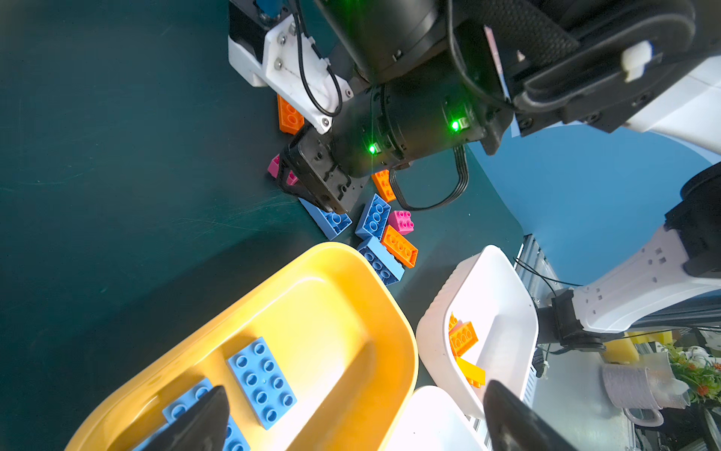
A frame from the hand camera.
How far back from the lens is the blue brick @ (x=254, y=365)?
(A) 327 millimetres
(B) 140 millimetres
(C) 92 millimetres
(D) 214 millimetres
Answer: (D) 214 millimetres
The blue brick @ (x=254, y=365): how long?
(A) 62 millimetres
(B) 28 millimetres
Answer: (A) 62 millimetres
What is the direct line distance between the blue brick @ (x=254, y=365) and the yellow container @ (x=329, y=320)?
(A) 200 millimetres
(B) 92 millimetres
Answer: (B) 92 millimetres
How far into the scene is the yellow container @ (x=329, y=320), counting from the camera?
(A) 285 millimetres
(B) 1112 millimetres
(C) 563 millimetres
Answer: (A) 285 millimetres
